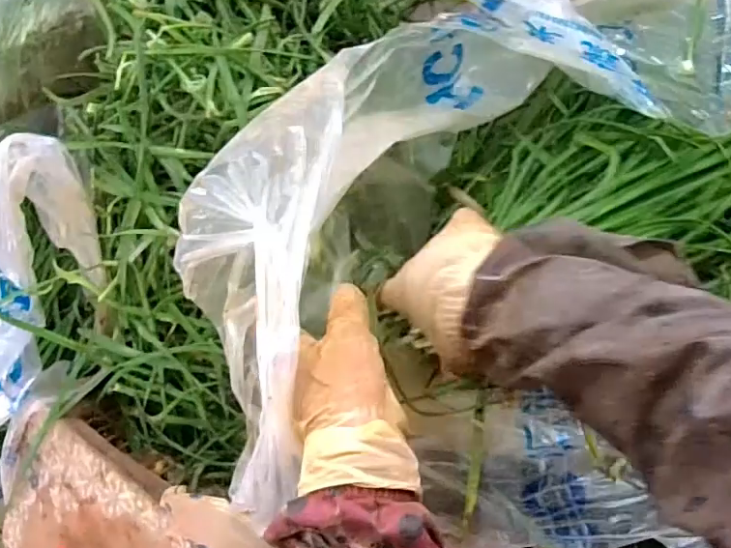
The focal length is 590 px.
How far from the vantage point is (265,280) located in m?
0.281

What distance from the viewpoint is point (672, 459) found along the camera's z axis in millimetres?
221

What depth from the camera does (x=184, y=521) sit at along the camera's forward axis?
1.257ft

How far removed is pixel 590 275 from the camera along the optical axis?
0.948ft

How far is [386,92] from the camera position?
445mm

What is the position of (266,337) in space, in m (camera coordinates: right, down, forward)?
(-0.047, 0.028, 0.278)

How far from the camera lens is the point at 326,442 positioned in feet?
0.900

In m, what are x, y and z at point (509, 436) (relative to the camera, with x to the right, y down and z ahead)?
(0.102, 0.116, 0.404)

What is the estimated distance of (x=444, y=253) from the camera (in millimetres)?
396

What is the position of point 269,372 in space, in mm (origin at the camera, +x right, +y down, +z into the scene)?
(-47, 44, 277)

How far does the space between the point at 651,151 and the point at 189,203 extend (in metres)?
0.341

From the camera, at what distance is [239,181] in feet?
0.951

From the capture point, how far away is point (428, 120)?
43.8 cm
